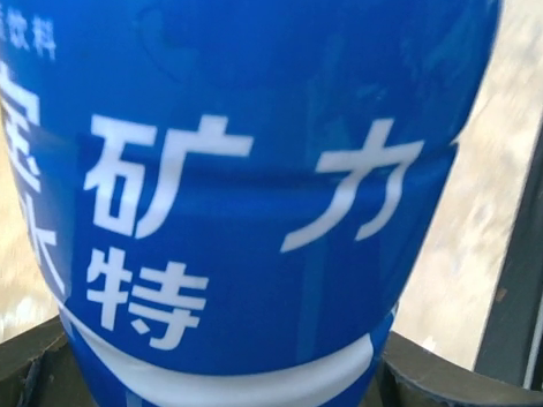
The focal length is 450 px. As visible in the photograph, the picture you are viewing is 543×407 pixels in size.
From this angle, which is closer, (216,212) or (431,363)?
(216,212)

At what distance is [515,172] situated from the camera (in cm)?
32.8

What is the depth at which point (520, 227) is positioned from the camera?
0.304 m

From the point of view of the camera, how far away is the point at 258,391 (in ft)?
0.210

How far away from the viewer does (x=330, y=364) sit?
67 millimetres

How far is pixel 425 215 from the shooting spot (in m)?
0.064

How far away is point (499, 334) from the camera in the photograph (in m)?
0.262

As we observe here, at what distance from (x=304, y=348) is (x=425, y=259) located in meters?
0.241

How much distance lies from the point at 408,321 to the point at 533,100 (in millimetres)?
225

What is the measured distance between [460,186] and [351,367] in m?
0.278

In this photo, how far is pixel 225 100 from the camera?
46 mm

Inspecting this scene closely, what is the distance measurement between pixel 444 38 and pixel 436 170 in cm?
1.7

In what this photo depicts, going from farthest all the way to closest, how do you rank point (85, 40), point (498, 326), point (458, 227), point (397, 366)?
point (458, 227)
point (498, 326)
point (397, 366)
point (85, 40)

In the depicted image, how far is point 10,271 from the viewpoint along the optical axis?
0.865 feet

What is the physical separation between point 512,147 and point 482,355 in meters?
0.165

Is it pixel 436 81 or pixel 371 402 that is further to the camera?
pixel 371 402

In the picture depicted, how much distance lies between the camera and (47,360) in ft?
0.276

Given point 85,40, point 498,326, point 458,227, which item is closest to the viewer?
point 85,40

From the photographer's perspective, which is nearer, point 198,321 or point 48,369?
point 198,321

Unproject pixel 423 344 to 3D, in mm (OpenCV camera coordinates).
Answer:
(86, 80, 255)

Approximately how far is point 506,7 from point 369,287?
47.4 cm

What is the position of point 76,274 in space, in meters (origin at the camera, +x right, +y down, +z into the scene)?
(-0.027, 0.010, 0.060)

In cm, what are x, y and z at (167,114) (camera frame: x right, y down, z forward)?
(-1.1, -0.9, 4.7)
